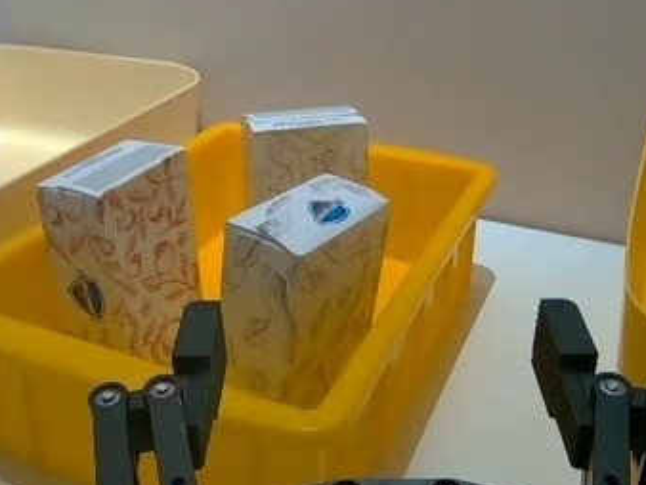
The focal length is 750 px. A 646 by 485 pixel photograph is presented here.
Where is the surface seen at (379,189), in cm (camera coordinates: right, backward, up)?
(3.3, -44.3, 3.2)

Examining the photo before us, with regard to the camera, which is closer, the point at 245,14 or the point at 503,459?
the point at 503,459

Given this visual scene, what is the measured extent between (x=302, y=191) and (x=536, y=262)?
0.227 m

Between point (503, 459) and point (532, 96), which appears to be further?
point (532, 96)

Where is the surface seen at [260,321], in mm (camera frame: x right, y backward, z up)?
(-23, -283, -29)

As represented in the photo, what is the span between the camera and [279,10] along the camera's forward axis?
1.708 ft

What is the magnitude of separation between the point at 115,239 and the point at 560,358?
205 mm

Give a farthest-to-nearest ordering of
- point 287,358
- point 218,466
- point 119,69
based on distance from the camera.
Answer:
1. point 119,69
2. point 287,358
3. point 218,466

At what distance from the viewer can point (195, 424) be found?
0.151m

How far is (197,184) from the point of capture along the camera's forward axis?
17.76 inches

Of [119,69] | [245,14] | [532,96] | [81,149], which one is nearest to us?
[81,149]

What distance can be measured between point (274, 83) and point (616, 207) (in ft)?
0.834

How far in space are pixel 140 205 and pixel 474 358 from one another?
7.23 inches

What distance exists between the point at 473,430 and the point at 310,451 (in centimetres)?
12.8

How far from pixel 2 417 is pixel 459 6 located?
0.348 meters

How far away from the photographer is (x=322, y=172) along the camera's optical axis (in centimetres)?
38.7

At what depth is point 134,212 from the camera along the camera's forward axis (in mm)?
319

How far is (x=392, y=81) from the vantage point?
1.672 feet

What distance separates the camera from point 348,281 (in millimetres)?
296

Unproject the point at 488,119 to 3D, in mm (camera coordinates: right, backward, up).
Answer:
(110, -494, 83)

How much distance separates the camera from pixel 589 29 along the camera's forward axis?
0.444 metres

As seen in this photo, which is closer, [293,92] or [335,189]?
[335,189]

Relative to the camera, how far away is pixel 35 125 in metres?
0.630
